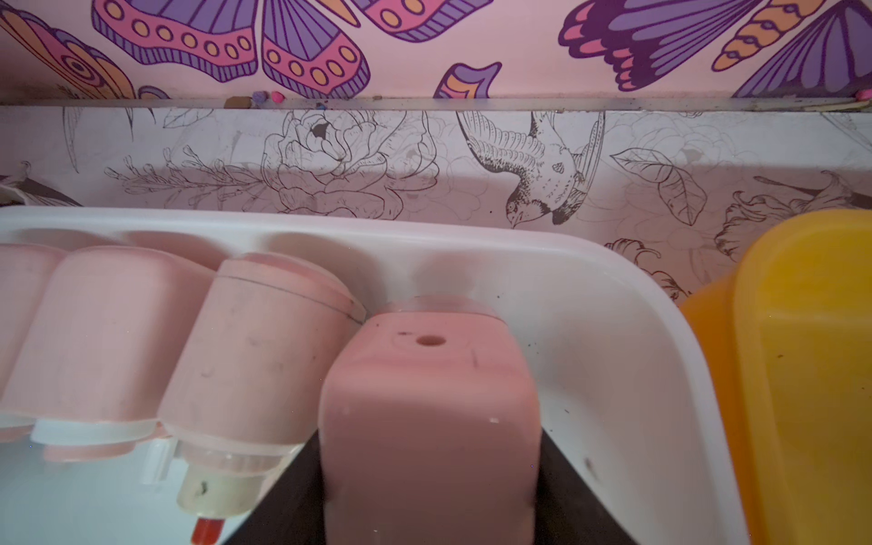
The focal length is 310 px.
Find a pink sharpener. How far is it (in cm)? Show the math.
Pixel: (430, 378)
Edge pixels: (319, 428), (541, 428)
Span in pixels = 541 − 319 = 222 px
Physical span ≈ 5.0 cm
Depth = focal length × physical span ÷ span in pixels = 310 × 5.0 ÷ 222 = 7.0 cm
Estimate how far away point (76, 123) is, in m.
0.277
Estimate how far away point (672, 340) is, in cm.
10.6
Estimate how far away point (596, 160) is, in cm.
22.1
